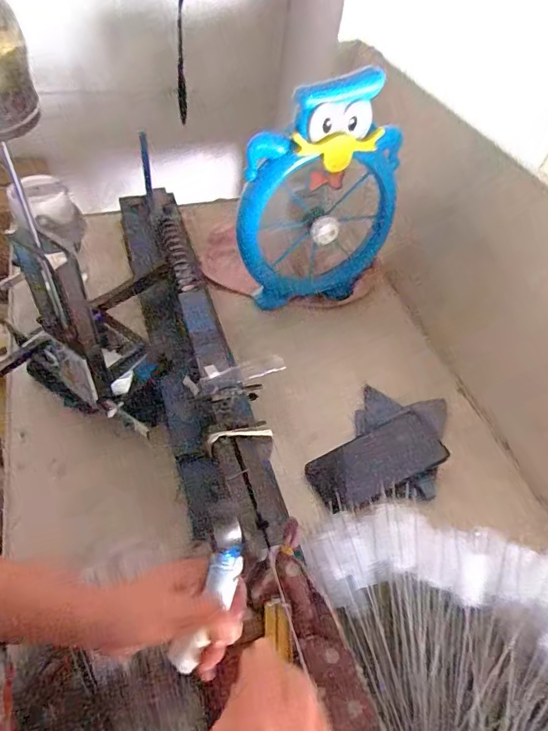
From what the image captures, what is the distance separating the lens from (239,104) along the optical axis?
1259 millimetres

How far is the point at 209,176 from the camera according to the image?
4.795 ft

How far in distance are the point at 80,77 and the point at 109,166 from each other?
0.981 ft

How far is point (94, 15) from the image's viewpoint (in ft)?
3.224

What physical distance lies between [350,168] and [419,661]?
0.562m

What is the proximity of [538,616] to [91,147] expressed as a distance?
153.3 cm

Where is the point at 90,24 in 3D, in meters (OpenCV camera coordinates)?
(-0.390, -0.712, 1.004)

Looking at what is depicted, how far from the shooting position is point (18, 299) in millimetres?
725

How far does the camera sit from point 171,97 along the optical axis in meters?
1.197

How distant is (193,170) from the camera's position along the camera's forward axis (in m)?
1.451

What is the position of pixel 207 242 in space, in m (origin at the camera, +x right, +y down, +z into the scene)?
(-0.125, -0.219, 0.857)

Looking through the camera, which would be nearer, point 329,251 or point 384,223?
point 384,223

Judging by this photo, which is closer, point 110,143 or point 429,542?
point 429,542

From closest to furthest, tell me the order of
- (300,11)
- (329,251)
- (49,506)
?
(49,506)
(329,251)
(300,11)

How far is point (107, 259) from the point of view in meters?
0.826

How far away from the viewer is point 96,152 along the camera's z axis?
1.414 metres

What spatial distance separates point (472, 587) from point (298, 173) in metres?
0.578

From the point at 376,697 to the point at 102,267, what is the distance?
743mm

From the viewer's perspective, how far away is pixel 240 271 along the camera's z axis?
0.789 m

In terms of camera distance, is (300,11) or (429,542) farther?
(300,11)

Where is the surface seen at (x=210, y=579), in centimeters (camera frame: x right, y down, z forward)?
(-5.0, 16.7, 35.2)

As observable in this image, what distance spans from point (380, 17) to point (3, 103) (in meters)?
0.845

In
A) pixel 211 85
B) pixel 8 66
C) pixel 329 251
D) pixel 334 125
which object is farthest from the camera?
pixel 211 85
